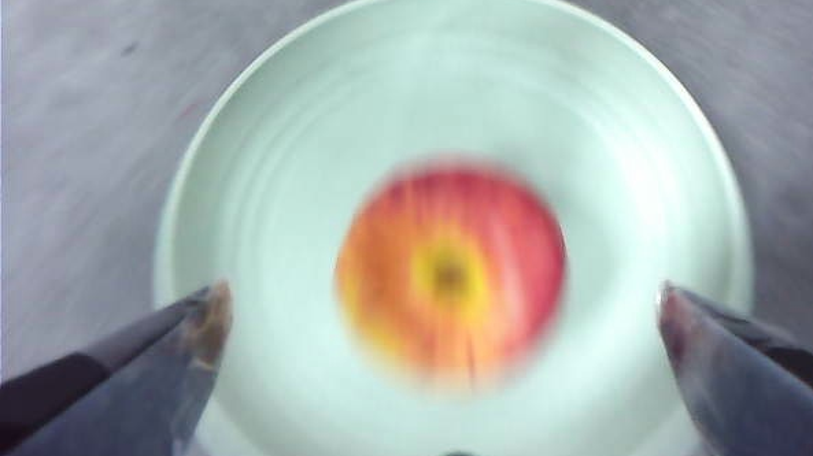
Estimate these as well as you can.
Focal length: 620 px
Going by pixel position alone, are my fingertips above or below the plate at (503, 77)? below
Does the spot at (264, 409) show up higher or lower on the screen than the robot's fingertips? lower
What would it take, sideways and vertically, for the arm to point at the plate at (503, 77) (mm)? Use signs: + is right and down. [+22, -20]
